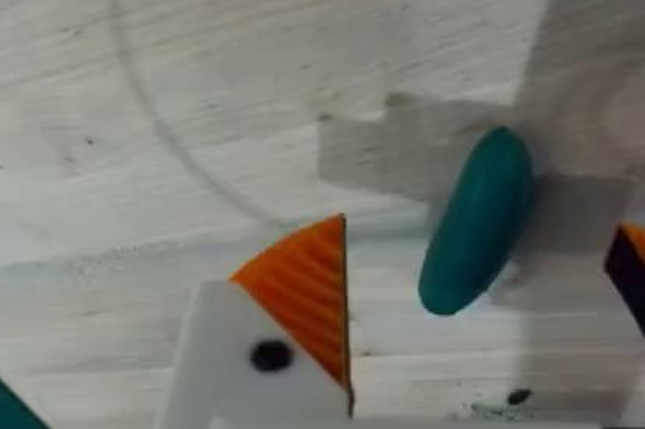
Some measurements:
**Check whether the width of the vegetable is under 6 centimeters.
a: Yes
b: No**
a

